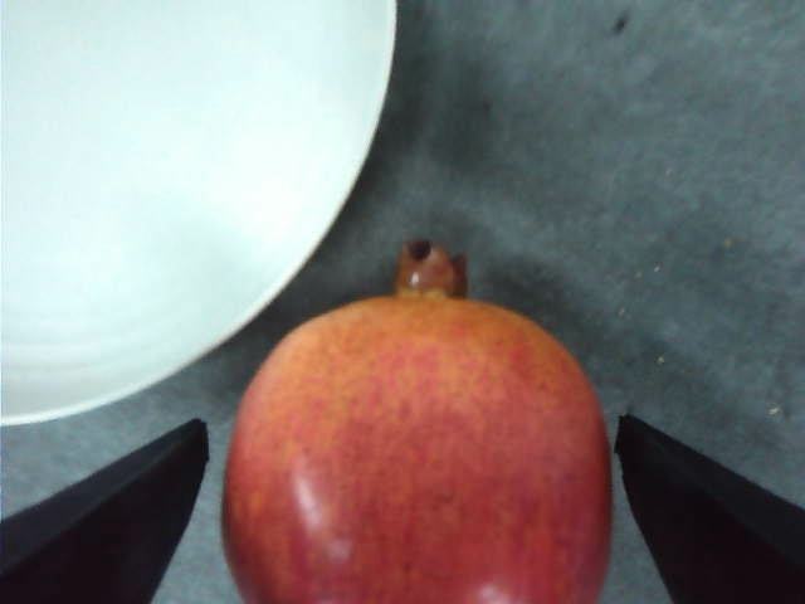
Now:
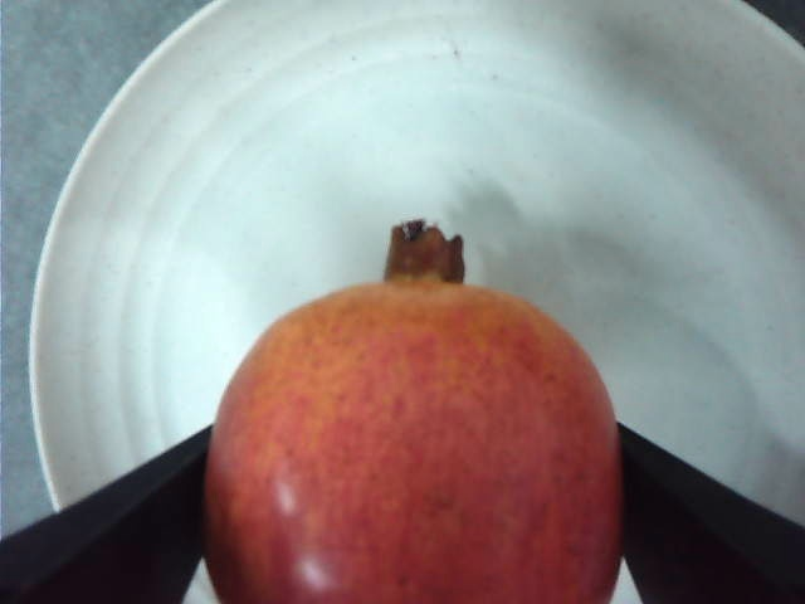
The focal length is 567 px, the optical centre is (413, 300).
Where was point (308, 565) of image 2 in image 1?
moved
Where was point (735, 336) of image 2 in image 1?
out of view
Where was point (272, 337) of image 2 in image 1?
moved
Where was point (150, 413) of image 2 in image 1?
out of view
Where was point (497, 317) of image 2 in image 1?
moved
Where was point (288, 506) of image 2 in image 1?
moved
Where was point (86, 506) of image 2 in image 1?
on the gripper
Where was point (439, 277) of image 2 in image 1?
moved
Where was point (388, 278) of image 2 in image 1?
moved
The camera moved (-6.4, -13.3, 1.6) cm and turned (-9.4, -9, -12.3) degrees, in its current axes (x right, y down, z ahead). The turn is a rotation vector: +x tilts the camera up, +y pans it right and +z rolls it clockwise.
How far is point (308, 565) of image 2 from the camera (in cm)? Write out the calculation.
Same point in image 1: it moved, so can't triangulate
Depth by eye ≈ 7.3 cm
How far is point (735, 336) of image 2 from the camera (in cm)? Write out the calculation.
Same point in image 1: out of view, so can't triangulate
Depth by eye ≈ 12.8 cm
